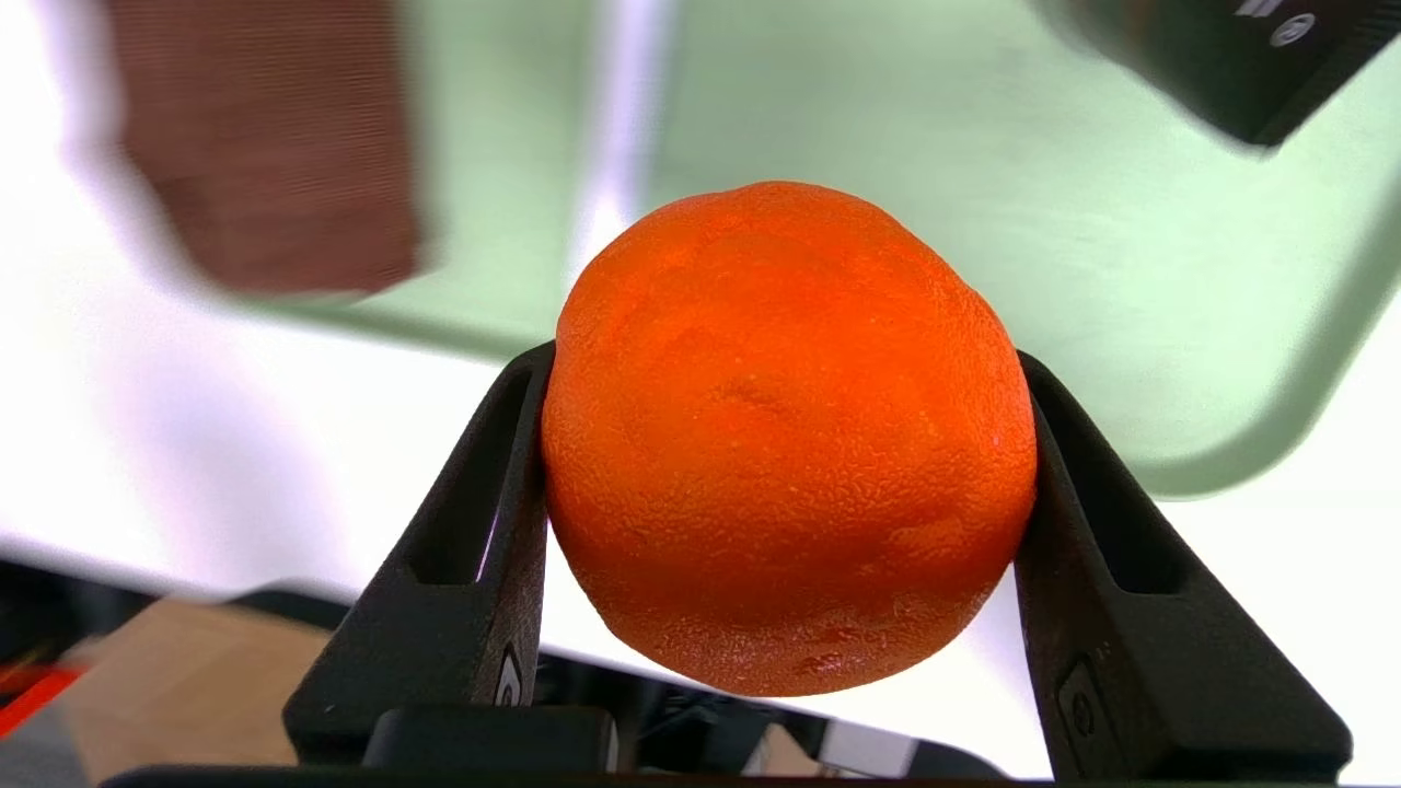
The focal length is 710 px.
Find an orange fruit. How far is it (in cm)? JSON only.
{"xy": [790, 430], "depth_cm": 8.2}
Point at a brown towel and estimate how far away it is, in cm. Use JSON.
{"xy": [265, 138], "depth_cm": 17.7}
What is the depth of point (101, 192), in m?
0.257
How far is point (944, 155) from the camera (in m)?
0.199
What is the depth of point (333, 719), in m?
0.064
